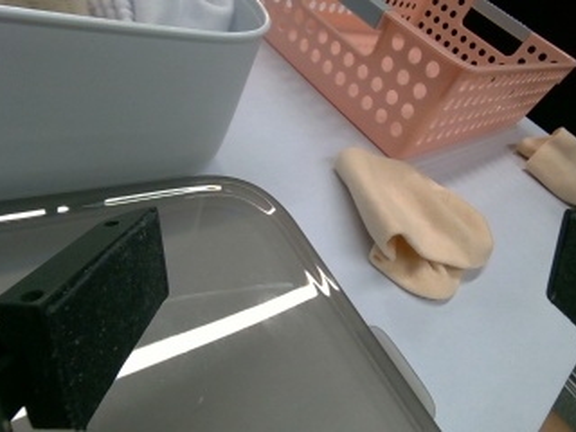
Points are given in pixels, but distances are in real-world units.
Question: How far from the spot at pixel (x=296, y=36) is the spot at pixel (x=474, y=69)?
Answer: 5.8 in

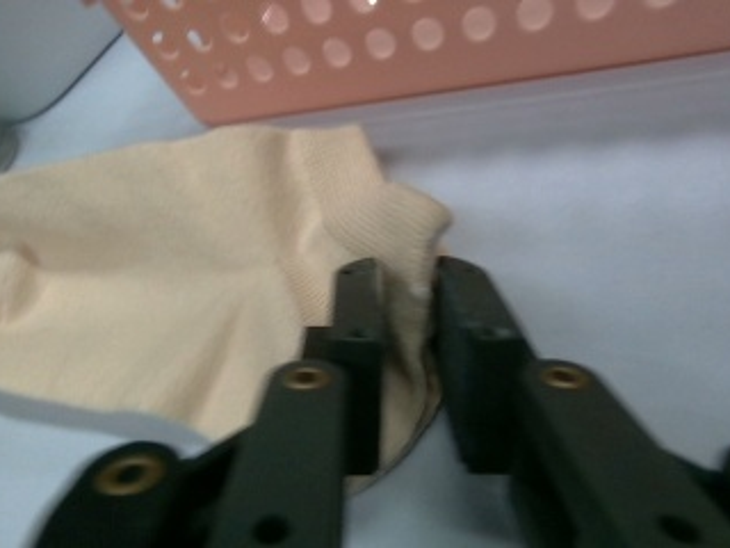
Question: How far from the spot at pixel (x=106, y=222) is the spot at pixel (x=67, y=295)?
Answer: 1.2 in

